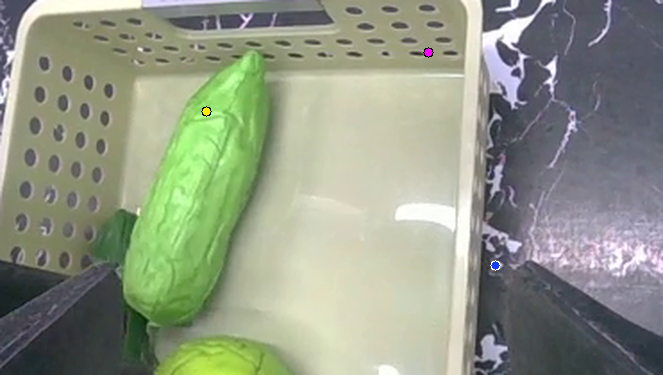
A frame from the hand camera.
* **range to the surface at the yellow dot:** 35 centimetres.
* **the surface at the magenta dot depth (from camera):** 34 centimetres.
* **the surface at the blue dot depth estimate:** 34 centimetres.
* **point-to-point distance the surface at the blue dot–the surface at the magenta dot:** 10 centimetres.
